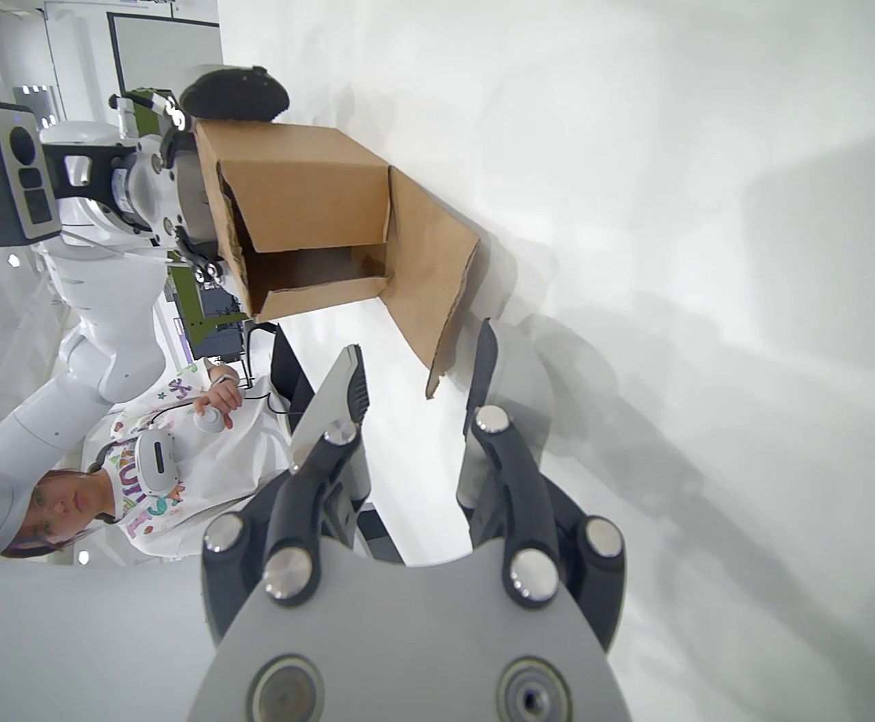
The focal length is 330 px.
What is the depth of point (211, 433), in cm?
81.4
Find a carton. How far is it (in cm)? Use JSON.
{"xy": [317, 224], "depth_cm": 16.0}
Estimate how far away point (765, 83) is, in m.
0.053
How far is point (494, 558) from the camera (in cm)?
6.4
